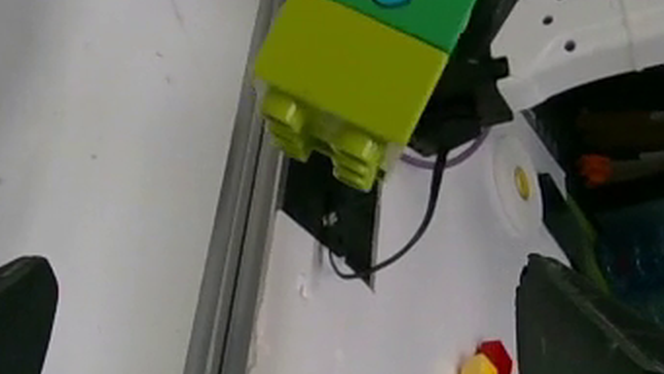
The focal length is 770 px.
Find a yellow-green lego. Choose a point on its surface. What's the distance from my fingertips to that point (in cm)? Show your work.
Where the fingertips would meet: at (255, 281), depth ≈ 14.9 cm
Yellow-green lego: at (349, 80), depth ≈ 14.0 cm
Ahead = object depth - fingertip depth = 14.0 - 14.9 = -0.9 cm
Right of the fingertips ≈ 1.8 cm
Down from the fingertips ≈ -3.8 cm
Straight-line distance = √(ahead² + right² + down²) = √((-0.9)² + 1.8² + (-3.8)²) = 4.3 cm
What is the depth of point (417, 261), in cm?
66.3
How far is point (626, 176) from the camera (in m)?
4.348
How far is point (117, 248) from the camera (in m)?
0.399
